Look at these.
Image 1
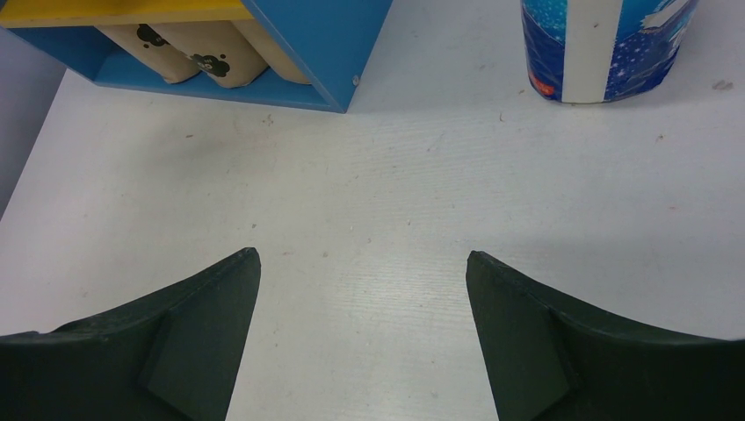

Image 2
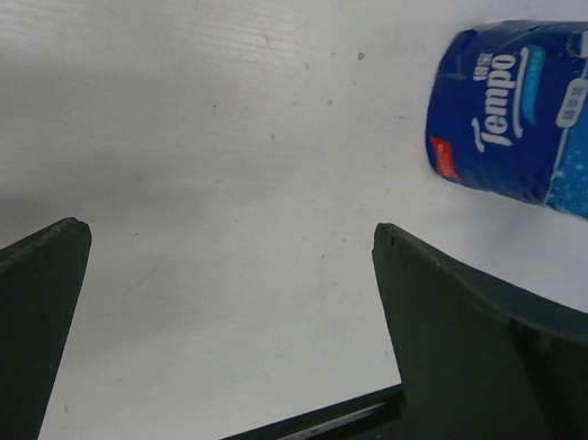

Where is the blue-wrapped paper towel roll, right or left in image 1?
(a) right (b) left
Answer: (a) right
